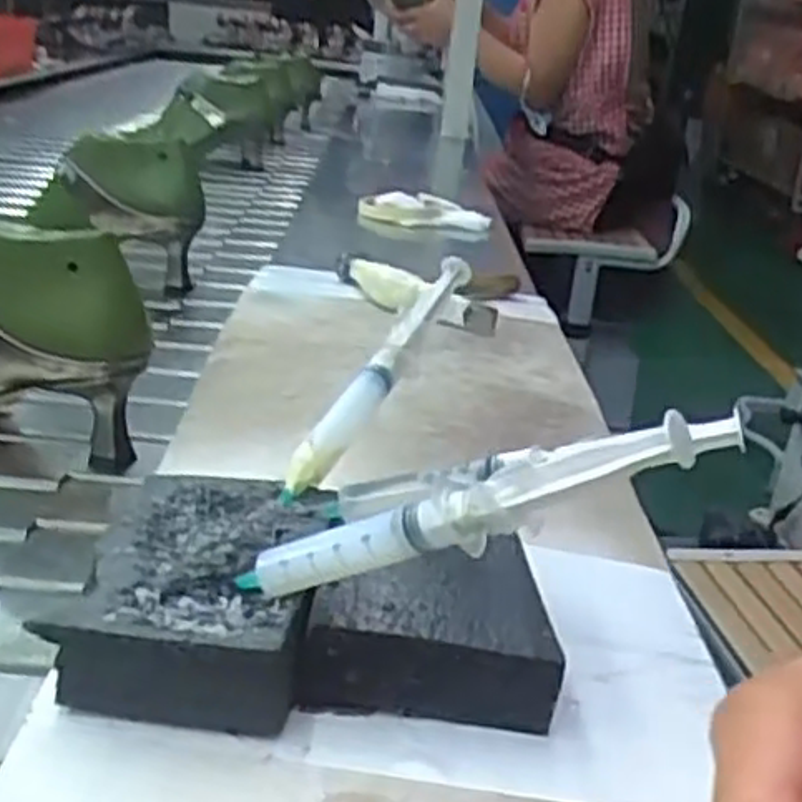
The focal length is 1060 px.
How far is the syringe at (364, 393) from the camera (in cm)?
47.9
